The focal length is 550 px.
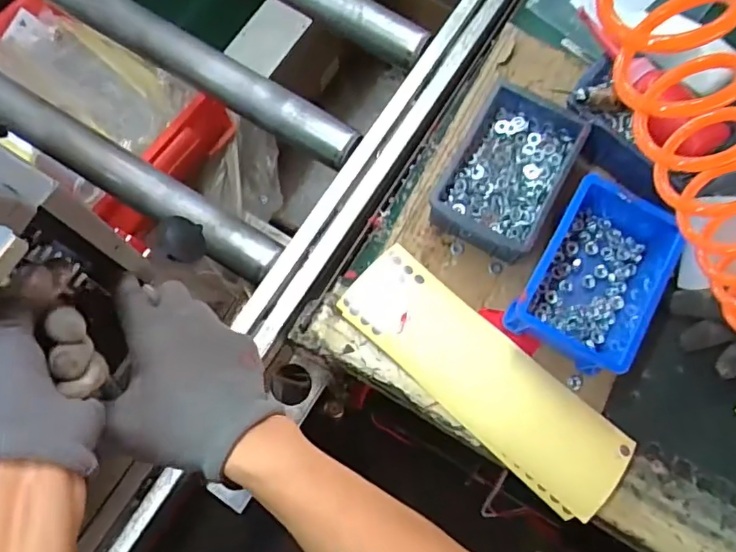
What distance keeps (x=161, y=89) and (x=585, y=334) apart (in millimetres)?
599

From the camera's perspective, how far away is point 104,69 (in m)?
0.81

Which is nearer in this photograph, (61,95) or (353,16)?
(353,16)

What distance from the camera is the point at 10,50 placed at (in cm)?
77.0

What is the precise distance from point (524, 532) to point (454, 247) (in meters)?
0.90

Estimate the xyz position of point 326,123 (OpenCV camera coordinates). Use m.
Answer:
(-0.043, -0.159, 0.577)

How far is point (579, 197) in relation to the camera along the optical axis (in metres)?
0.47

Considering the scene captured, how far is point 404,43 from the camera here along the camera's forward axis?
0.62 m

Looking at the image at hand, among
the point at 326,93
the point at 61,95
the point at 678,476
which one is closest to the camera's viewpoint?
the point at 678,476

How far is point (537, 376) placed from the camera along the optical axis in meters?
0.47

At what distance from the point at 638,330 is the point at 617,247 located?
9.0 centimetres

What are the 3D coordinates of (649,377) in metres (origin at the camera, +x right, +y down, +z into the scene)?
(0.245, 0.088, 0.482)

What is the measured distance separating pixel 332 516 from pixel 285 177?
2.272ft

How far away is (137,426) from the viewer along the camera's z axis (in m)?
0.31

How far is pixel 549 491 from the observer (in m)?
0.45

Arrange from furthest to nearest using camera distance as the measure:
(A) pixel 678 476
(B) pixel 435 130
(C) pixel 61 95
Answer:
(C) pixel 61 95 > (B) pixel 435 130 > (A) pixel 678 476

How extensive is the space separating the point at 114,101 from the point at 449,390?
609 millimetres

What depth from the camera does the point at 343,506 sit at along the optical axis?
0.32 meters

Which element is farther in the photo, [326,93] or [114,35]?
[326,93]

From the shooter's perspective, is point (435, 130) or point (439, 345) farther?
point (435, 130)

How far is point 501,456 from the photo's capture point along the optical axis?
1.503 feet

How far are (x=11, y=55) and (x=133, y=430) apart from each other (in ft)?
2.30

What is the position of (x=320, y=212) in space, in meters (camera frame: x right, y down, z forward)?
(-0.047, -0.062, 0.539)
